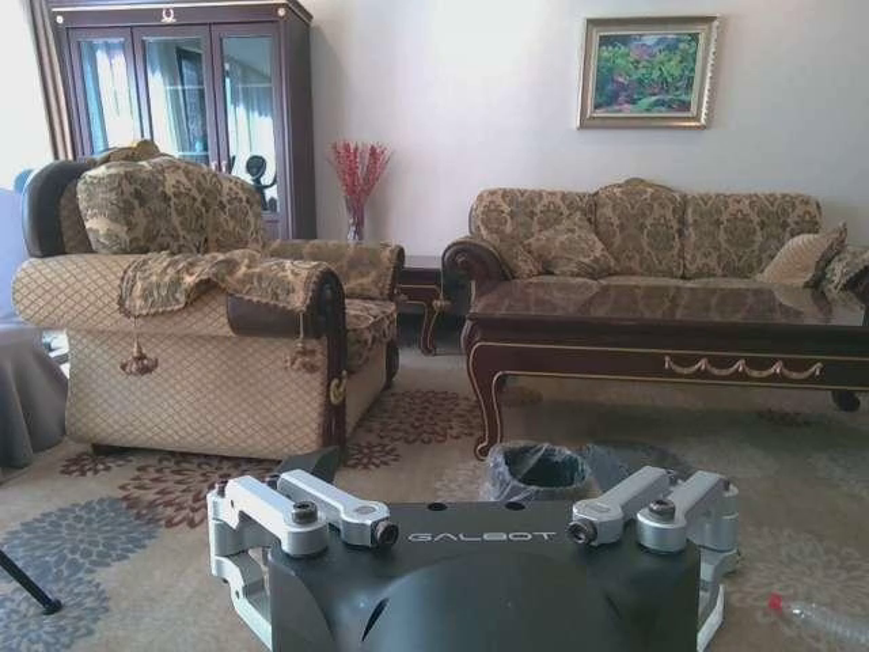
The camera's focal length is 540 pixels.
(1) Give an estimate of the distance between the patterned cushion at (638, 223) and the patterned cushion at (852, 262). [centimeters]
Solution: Just about 109.0 centimeters.
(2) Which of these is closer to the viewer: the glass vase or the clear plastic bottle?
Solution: The clear plastic bottle.
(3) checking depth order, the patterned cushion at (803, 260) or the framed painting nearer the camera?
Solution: The patterned cushion is closer.
